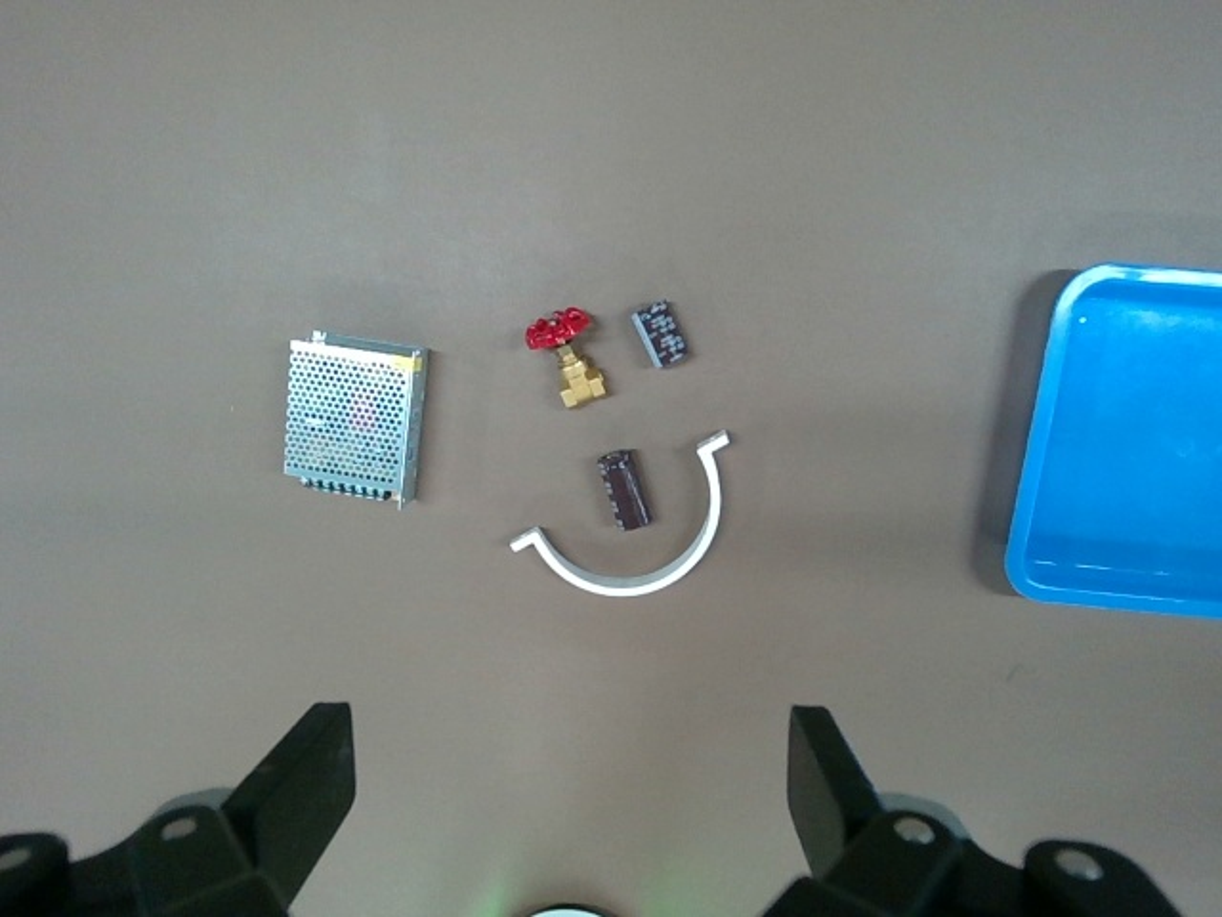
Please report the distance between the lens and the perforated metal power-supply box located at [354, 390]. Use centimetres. That's 58.2 centimetres.
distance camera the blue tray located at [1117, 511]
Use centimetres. Approximately 60.2 centimetres.
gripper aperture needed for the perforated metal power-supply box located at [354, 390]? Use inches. About 4.2 inches, judging by the image.
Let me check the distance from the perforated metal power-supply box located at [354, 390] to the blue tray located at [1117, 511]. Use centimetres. I get 62.6 centimetres.
